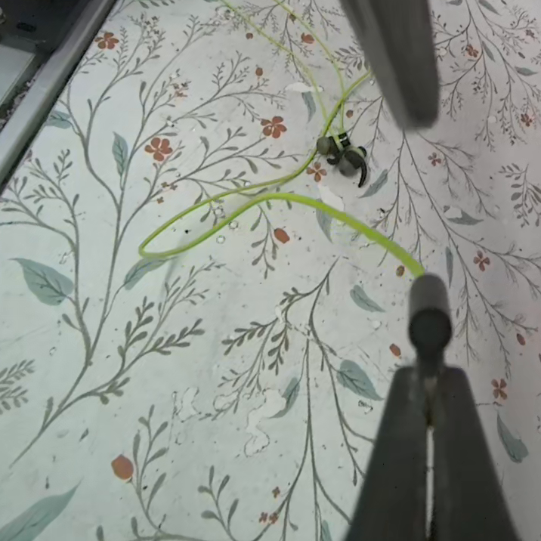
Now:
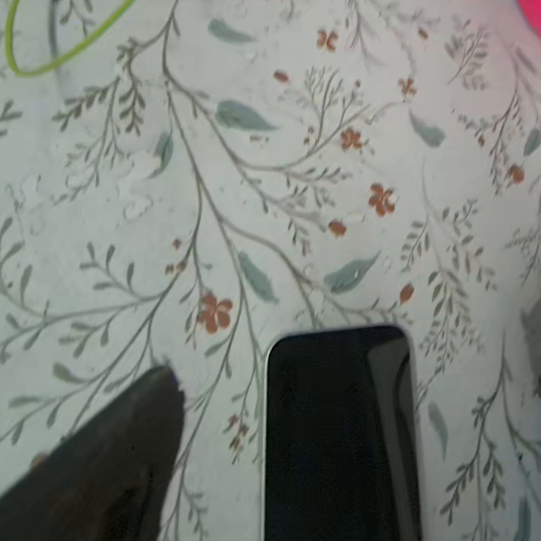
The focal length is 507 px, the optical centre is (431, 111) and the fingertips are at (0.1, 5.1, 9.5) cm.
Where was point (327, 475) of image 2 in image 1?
out of view
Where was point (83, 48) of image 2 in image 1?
[260, 287]
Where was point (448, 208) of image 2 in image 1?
[521, 539]
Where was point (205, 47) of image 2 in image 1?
[344, 308]
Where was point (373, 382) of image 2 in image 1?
out of view
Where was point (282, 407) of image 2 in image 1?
out of view
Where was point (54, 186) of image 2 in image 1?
[204, 402]
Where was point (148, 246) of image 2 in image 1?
[253, 487]
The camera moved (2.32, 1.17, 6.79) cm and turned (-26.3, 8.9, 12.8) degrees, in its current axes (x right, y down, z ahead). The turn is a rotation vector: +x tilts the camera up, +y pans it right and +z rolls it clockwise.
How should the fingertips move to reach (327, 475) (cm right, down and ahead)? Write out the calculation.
Match in image 1: out of view, so can't triangulate
Depth ~ 22.8 cm
Right of the camera ~ -4.7 cm
Down from the camera ~ 15.3 cm
Offset = (right, down, depth) - fingertips = (-4.7, 15.3, 22.8) - (0.1, 5.1, 9.5) = (-4.8, 10.2, 13.3) cm
Between the fingers? no
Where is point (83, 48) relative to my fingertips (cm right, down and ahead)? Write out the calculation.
Match in image 1: (260, 287)
Lens distortion: small
Corrected for the turn = (260, 287) rotated by (26.3, -8.9, -12.8) degrees = (199, 94)
Shift in x = 199 - 83 = 116 px
Pixels from centre = 199 - 431 = -232 px
Depth = (focal length * move right - pixels from centre * move ahead) / shift = (507 * 2.32 - (-232) * 6.79) / 116 = (1176.24 - (-1575.28)) / 116 = 2751.52 / 116 = 23.7 cm
Right of the camera ~ -16.3 cm
Down from the camera ~ -2.7 cm
Offset = (right, down, depth) - fingertips = (-16.3, -2.7, 23.7) - (0.1, 5.1, 9.5) = (-16.4, -7.8, 14.2) cm
Between the fingers? no
